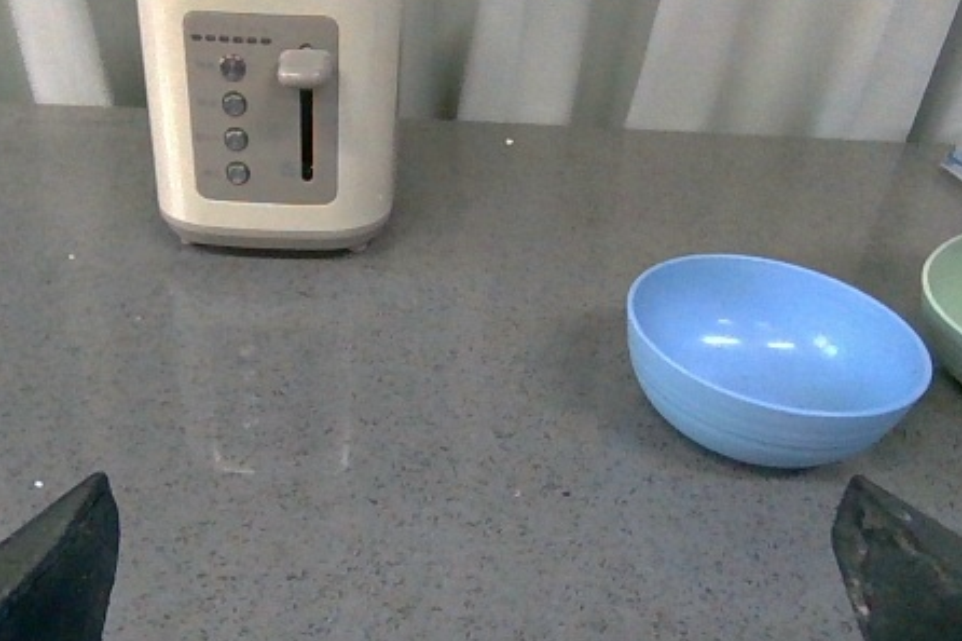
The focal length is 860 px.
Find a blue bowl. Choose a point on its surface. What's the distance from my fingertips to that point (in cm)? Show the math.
Where the fingertips would meet: at (462, 507), depth ~ 10.2 cm
Blue bowl: at (784, 367), depth ~ 44.0 cm
Forward = object depth - fingertip depth = 44.0 - 10.2 = 33.8 cm
Right of the fingertips ~ 19.5 cm
Down from the fingertips ~ 0.0 cm
Total distance = sqrt(forward**2 + right**2 + down**2) = sqrt(33.8**2 + 19.5**2 + 0.0**2) = 39.0 cm
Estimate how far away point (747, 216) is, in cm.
63.1
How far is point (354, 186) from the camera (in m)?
0.510
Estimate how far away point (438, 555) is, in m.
0.342
